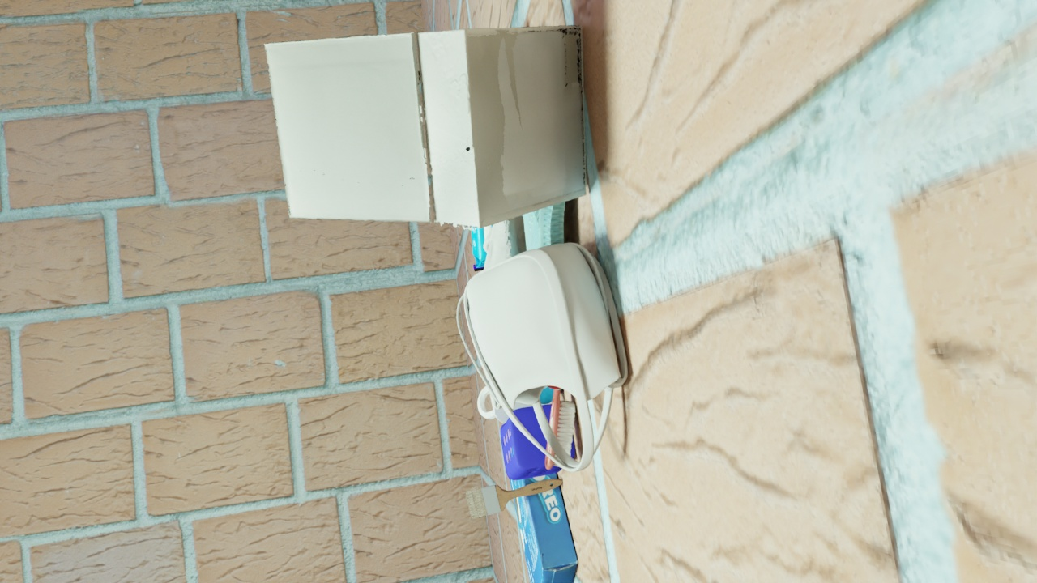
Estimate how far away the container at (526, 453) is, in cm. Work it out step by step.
Edges: (502, 456), (573, 443)
True size across the view ~ 10.0 cm
Apparent size = sqrt((573 - 502)**2 + (456 - 443)**2) = 72 px
Focal length ~ 740 px
Distance = focal length * true size / apparent size = 740 * 10.0 / 72 = 102.8 cm
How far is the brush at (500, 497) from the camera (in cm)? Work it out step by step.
Edges: (467, 503), (562, 484)
True size across the view ~ 14.2 cm
Apparent size = sqrt((562 - 467)**2 + (503 - 484)**2) = 97 px
Distance = focal length * true size / apparent size = 740 * 14.2 / 97 = 108.3 cm
